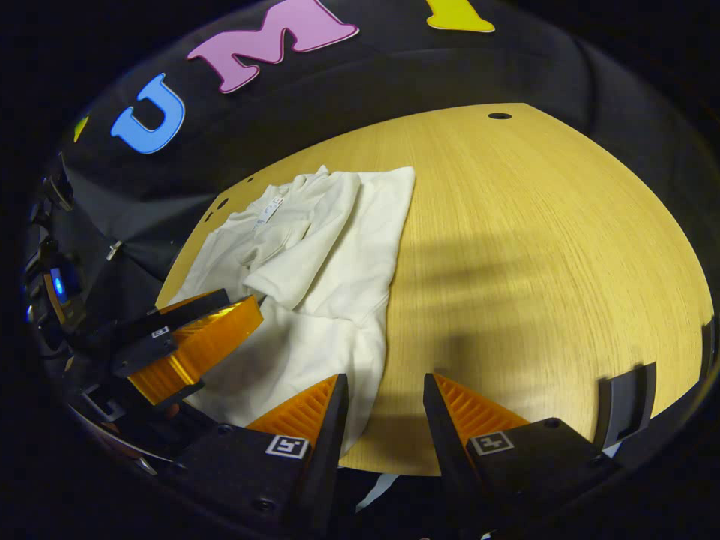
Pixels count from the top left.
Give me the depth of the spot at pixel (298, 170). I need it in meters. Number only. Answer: 0.550
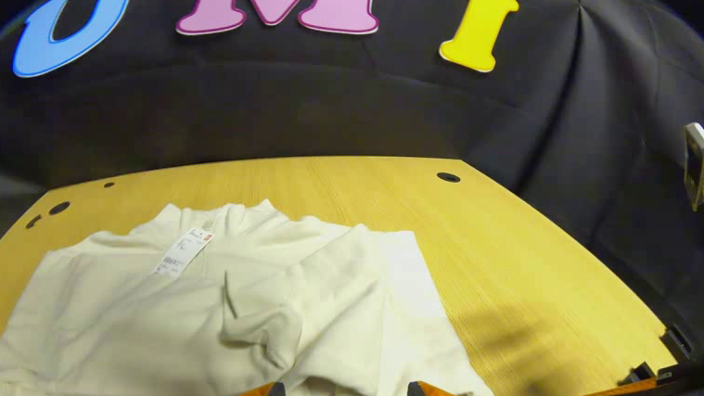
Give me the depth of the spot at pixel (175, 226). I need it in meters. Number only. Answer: 0.335
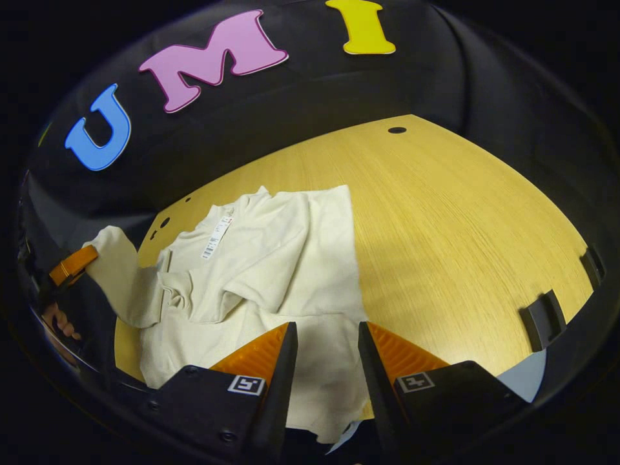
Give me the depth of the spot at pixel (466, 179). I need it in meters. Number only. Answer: 0.294
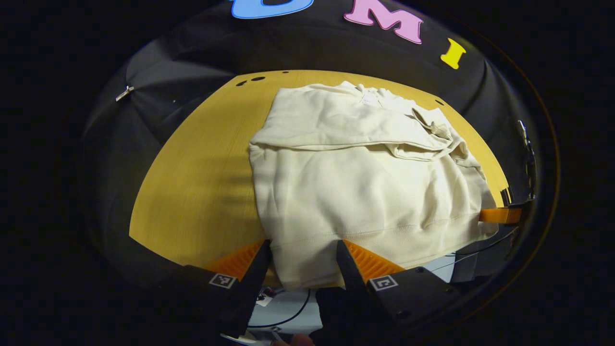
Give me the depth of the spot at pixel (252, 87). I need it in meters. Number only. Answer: 0.390
